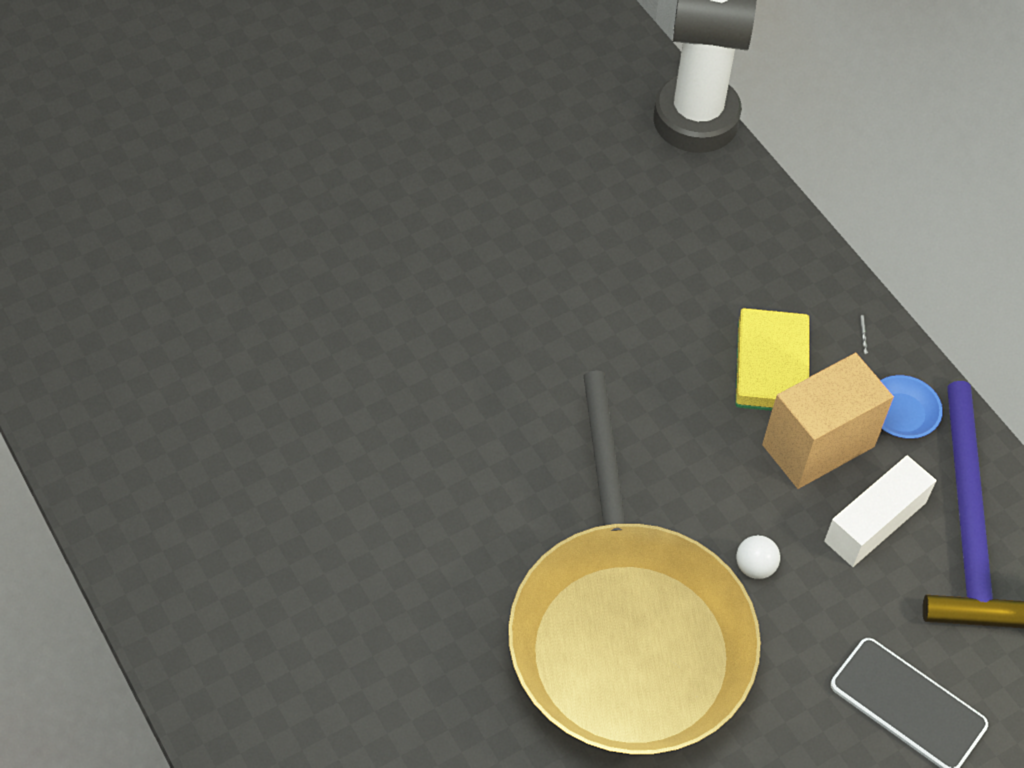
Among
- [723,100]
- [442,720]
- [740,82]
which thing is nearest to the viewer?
[442,720]

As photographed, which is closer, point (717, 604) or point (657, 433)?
point (717, 604)

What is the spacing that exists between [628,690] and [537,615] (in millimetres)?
115

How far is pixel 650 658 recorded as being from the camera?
169.3cm

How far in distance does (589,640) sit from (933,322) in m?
1.386

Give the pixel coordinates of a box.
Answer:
[827,420]

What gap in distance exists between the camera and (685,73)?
6.525 feet

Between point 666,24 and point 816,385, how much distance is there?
143.7 centimetres

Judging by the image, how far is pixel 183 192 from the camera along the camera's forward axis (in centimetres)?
200.1

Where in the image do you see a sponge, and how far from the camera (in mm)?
(770, 356), 1866 mm

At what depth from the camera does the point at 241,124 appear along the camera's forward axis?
2.060 meters

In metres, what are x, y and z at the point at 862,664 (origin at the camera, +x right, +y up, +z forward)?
(0.340, -0.272, 1.691)

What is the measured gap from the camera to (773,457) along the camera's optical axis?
1824 mm

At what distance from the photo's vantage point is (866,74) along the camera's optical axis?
125.75 inches

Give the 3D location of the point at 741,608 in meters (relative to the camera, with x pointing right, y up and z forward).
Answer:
(0.223, -0.218, 1.691)

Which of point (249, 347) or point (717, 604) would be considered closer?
point (717, 604)

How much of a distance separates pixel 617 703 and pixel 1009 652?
1.288 feet

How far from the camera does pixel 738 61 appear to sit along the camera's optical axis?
3203 millimetres

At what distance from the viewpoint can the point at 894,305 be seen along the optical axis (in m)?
1.941
